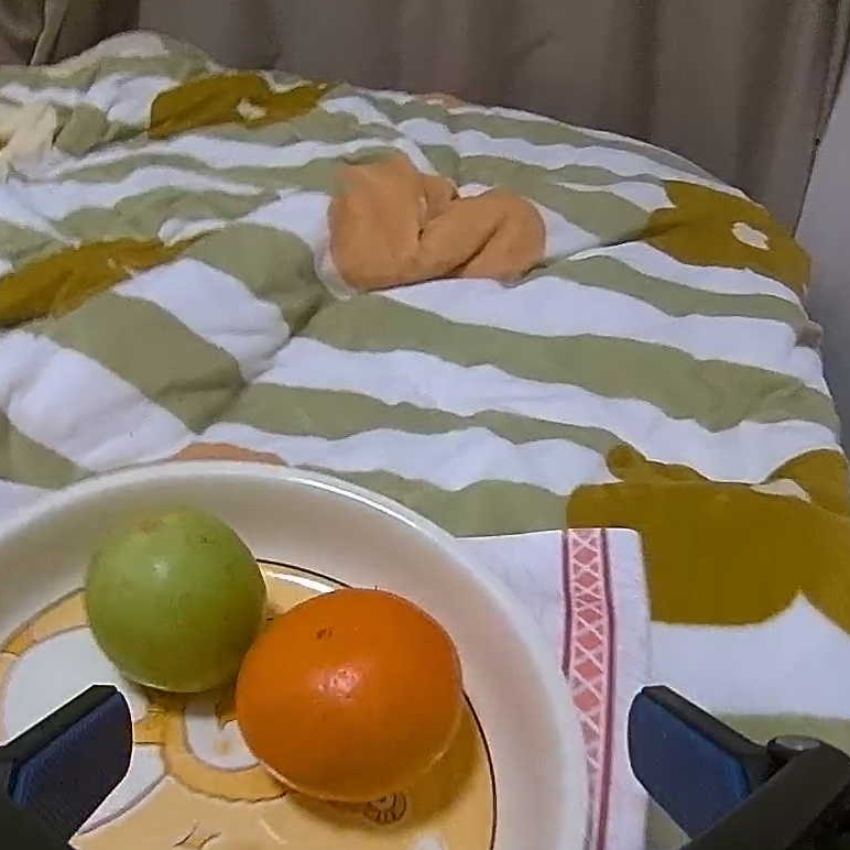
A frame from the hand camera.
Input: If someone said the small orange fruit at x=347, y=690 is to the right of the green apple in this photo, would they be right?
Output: yes
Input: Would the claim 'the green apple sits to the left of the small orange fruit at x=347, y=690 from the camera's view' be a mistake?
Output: no
